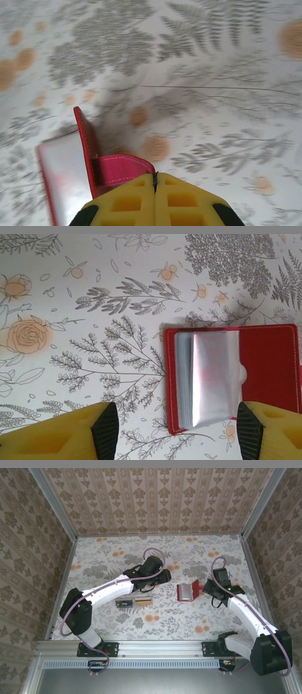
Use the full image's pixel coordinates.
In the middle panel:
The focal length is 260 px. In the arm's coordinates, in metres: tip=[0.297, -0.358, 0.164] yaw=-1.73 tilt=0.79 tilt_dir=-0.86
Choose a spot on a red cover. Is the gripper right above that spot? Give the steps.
Red cover: pixel (270, 357)
Spot straight below the gripper: (82, 380)
Gap right in the image ≈ 0.183 m
Gap up in the image ≈ 0.015 m
Image right, in the arm's axes = (cos(yaw), sin(yaw)) = (cos(-1.73), sin(-1.73)) = (-0.159, -0.987)
Image up, in the arm's axes = (-sin(yaw), cos(yaw)) = (0.987, -0.159)
Move = gap right * image right + gap up * image up = 0.183 * (-0.159, -0.987) + 0.015 * (0.987, -0.159) = (-0.014, -0.183) m
New position = tip + move = (0.297, -0.358) + (-0.014, -0.183) = (0.283, -0.541) m
Distance to move = sqrt((-0.014)^2 + (-0.183)^2) = 0.184 m
Lined up (within 0.02 m)? 0.184 >= 0.02, so no
